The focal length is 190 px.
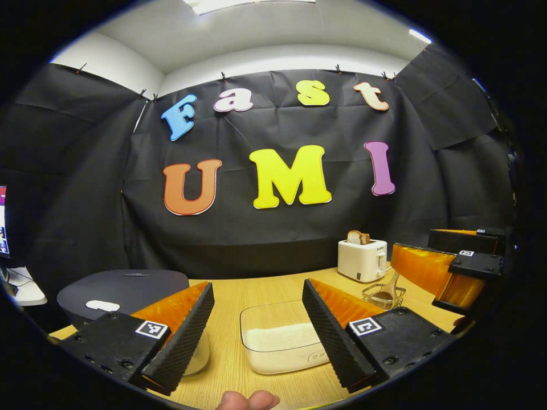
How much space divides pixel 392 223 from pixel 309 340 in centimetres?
67.8

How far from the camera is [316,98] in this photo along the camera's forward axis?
0.755 meters

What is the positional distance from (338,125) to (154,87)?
6.264 feet

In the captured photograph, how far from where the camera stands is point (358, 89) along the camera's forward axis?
28.56 inches

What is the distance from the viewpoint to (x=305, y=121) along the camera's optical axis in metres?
0.755

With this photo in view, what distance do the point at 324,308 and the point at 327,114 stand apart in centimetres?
89.4

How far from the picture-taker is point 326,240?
71.6 centimetres

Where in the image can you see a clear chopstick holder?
(383, 296)

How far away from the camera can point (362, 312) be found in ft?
0.279

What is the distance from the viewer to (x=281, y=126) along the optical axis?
767mm

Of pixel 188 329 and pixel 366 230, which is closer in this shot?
pixel 188 329

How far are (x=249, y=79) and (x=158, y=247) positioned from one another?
1.172 metres

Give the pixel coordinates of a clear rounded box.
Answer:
[281, 336]

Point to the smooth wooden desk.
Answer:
(227, 364)

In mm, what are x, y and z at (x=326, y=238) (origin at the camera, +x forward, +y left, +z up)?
(715, -221, -158)

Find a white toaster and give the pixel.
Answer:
[362,259]

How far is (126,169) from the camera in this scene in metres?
0.758

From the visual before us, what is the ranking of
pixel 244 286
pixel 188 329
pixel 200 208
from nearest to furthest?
pixel 188 329
pixel 244 286
pixel 200 208

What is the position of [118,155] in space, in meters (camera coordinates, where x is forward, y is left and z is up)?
(0.706, 0.862, 0.323)

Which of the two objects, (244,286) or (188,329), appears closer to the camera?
(188,329)

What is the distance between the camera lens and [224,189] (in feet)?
2.526
